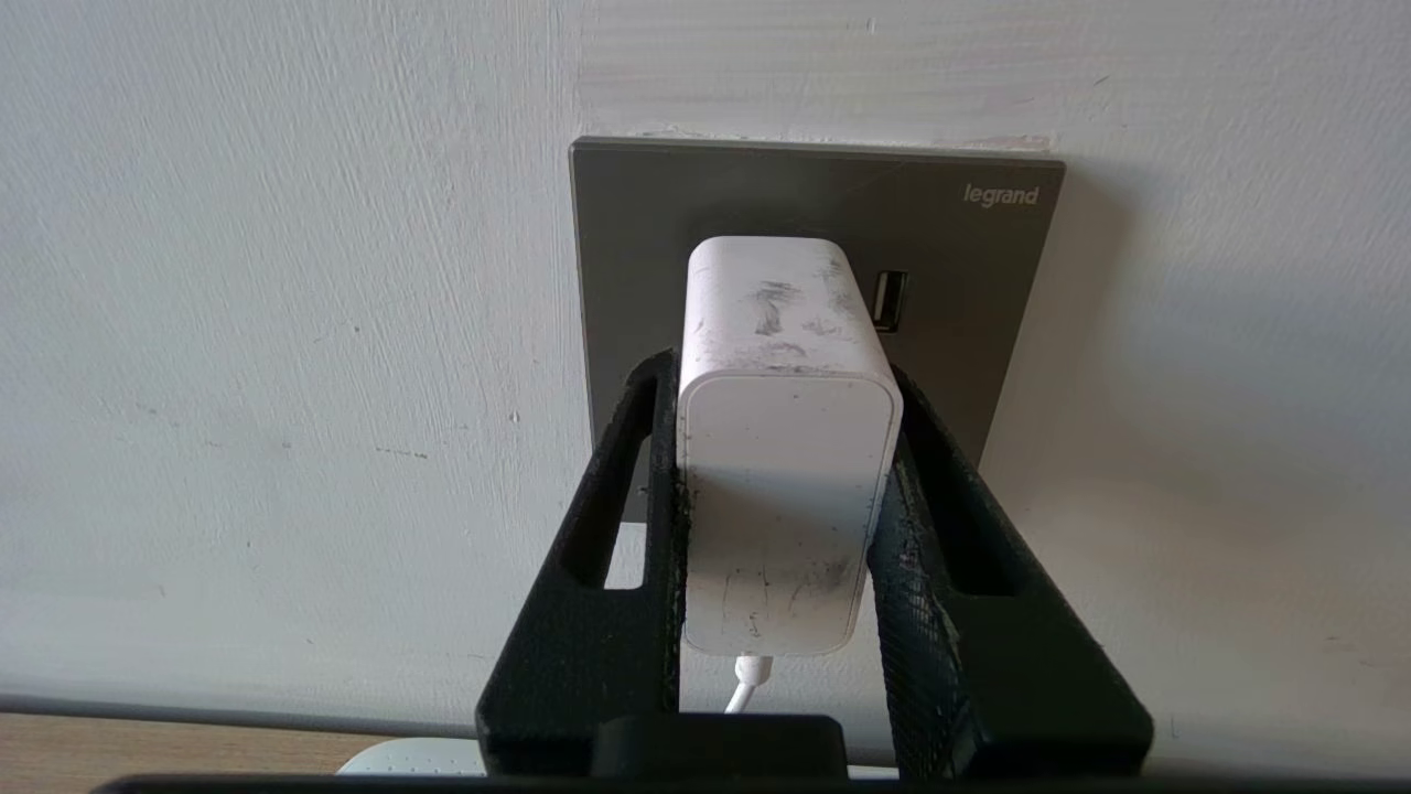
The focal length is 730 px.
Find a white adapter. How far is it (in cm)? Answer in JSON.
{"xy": [790, 398], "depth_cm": 9.3}
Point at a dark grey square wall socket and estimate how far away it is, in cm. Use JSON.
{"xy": [933, 218], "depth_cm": 13.6}
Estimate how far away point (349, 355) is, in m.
0.168
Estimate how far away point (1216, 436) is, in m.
0.173
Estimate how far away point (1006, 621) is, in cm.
7.4
